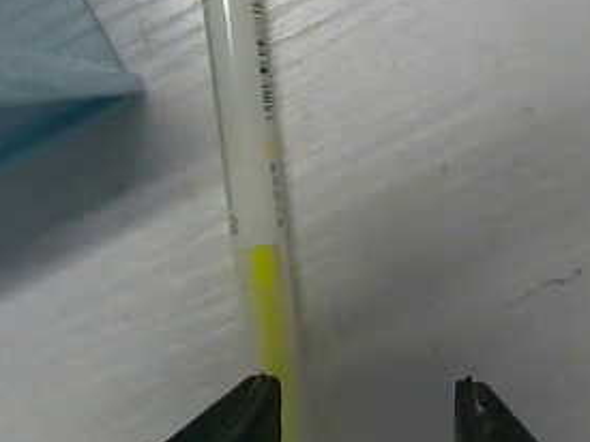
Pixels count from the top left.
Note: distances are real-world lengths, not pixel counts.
For the log: distance between point column 54, row 185 and point column 322, row 393? Roughly is fine.

0.06 m.

Could you estimate how far point column 440, row 232 is from the camera? Roughly is fine.

0.16 m.

Give me the direct distance from point column 290, row 198 to point column 440, row 232. Roughly is fine.

0.03 m.

Tell me if point column 54, row 185 is nearer to the camera than 0.07 m.

No.

Tell me if point column 140, row 245 is farther away than point column 99, row 63.

Yes.

Tell me the distance between the camera and point column 290, row 198. Roughly is fine.

0.16 m.

